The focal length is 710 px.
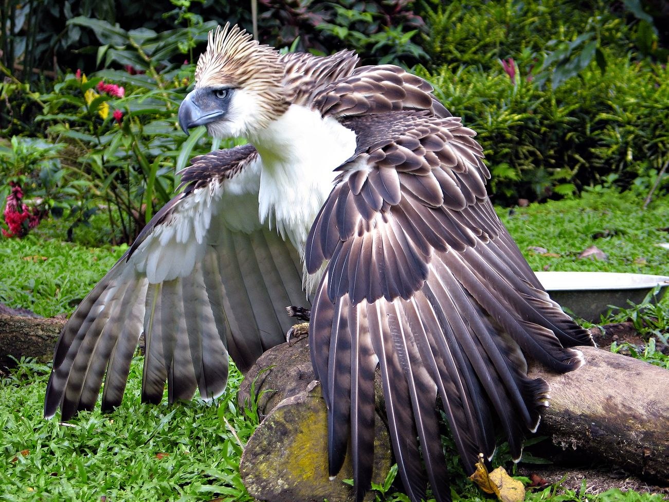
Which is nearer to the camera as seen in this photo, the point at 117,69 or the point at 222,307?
the point at 222,307

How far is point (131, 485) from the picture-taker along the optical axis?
8.50ft

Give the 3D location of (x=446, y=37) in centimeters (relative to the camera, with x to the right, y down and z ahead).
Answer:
(154, -293, 977)

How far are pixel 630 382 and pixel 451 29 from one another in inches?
331

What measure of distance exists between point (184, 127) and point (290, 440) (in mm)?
1577

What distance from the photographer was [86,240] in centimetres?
666

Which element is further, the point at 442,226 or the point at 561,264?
the point at 561,264

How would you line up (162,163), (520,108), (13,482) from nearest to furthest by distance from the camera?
(13,482)
(162,163)
(520,108)

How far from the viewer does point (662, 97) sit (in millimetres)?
8070

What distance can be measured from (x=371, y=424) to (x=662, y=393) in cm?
93

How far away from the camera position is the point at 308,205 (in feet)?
10.4

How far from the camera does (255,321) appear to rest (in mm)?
3621

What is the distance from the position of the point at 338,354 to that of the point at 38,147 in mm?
4853

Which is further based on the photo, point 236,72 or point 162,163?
point 162,163

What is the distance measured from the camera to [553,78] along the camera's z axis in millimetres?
6441

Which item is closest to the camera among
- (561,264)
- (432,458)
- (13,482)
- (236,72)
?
(432,458)

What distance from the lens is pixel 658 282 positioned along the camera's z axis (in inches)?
152

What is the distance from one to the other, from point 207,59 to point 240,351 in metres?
1.42

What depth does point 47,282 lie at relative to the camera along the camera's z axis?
493cm

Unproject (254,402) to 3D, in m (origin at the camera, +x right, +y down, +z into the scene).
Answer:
(-0.32, 0.61, 2.87)

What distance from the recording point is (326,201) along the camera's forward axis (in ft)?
8.32

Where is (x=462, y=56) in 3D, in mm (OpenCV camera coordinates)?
(1747, -2659, 9727)

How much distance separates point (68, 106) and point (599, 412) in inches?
315
